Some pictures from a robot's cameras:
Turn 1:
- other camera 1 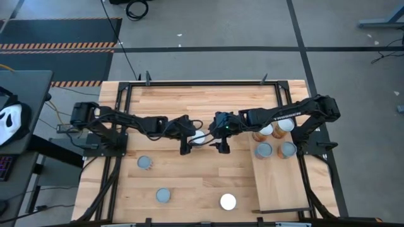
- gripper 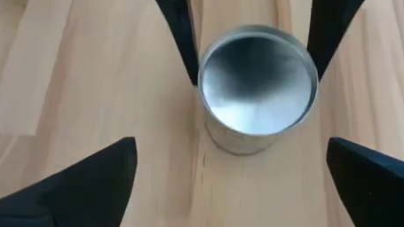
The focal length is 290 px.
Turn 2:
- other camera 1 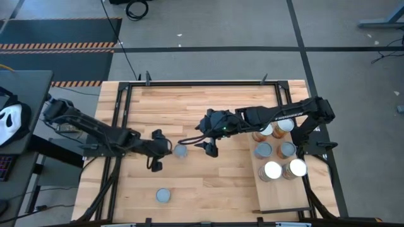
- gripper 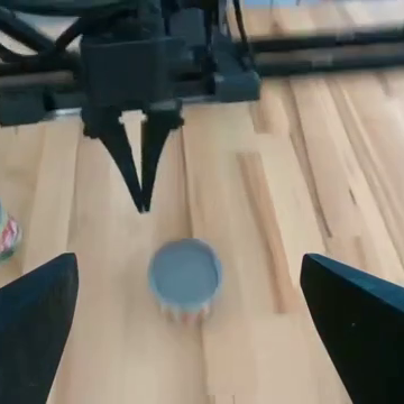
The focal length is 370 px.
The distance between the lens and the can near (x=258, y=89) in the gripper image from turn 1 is 16.3 centimetres.
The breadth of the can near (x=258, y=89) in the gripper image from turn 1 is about 6.7 centimetres.
